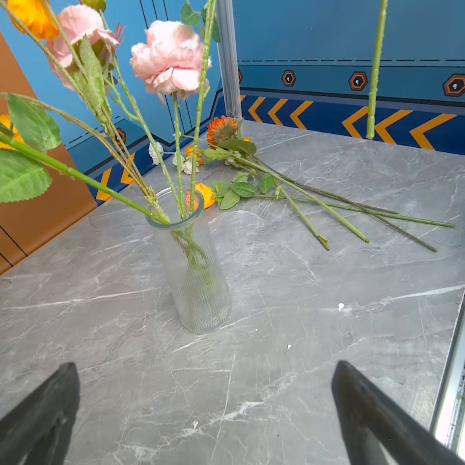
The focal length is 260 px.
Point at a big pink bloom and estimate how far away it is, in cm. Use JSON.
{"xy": [167, 60], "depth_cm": 24.1}
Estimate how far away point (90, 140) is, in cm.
65.4
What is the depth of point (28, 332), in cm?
45.4
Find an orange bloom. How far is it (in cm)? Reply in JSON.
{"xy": [222, 128], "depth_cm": 66.6}
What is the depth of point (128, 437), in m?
0.319
